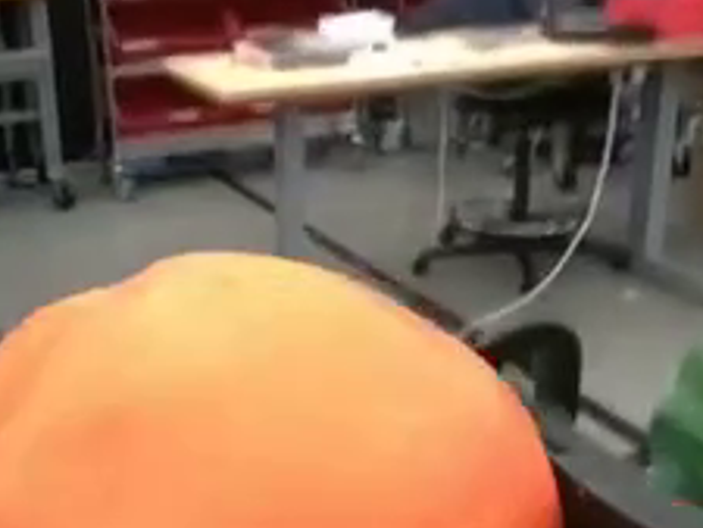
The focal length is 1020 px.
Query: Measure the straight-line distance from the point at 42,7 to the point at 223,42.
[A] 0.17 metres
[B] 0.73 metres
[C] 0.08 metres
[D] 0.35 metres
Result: [B] 0.73 metres
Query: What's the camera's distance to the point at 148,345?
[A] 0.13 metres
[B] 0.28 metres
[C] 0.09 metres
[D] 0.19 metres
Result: [C] 0.09 metres
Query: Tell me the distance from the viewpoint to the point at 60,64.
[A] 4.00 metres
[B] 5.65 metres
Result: [A] 4.00 metres
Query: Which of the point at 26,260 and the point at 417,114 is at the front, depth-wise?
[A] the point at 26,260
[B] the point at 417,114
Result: [A] the point at 26,260
